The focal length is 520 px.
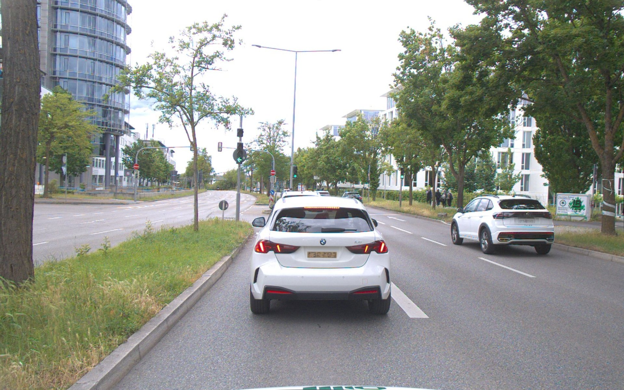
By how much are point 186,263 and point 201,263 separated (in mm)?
274

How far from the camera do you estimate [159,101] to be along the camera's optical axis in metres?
13.9

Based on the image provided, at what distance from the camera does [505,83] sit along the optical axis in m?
18.9

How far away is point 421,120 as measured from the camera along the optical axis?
32.2 m

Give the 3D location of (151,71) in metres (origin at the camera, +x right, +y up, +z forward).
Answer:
(-4.83, 3.32, 15.28)

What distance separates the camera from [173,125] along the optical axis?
55.0 ft

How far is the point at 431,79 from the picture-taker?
3093 cm

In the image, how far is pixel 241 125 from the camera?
73.0 feet

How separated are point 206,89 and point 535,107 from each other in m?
11.5

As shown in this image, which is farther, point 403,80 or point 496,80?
point 403,80

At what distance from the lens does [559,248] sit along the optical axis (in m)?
13.1

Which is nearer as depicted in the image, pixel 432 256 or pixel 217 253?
pixel 217 253

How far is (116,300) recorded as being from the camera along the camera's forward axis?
5680mm

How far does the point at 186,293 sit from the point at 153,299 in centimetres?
93

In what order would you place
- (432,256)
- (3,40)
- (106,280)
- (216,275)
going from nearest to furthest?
(3,40) < (106,280) < (216,275) < (432,256)

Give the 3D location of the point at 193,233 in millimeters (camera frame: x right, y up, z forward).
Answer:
(-3547, -1145, 15109)

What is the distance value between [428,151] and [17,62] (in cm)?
3427

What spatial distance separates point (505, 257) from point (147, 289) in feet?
30.9

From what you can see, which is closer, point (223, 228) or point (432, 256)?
point (432, 256)

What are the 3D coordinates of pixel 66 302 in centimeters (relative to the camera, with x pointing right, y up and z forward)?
(-275, -116, 575)

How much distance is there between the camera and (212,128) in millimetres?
14511

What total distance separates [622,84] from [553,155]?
16425mm

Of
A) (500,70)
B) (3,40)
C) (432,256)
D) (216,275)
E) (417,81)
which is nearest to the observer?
(3,40)
